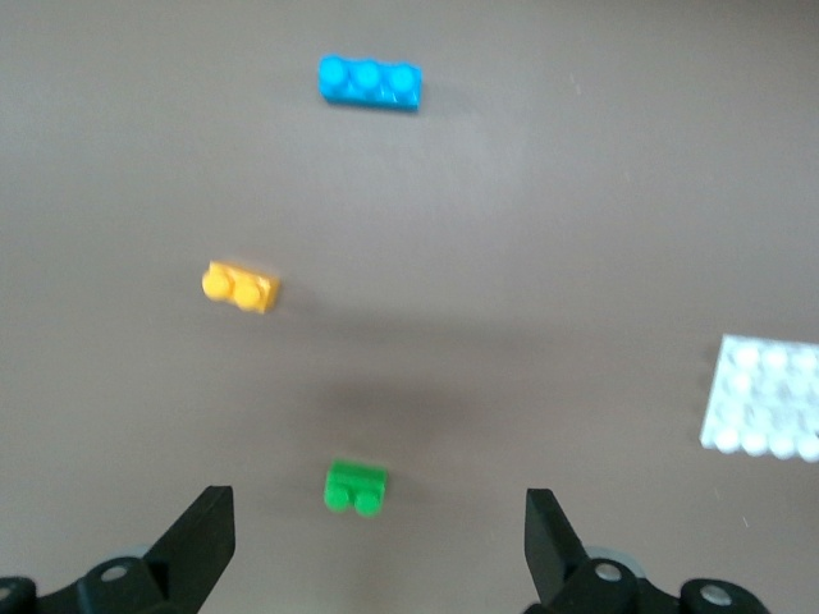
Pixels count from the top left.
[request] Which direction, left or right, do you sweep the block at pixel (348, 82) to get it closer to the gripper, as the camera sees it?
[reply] right
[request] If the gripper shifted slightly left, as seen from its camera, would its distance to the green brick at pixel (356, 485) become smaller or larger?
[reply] smaller
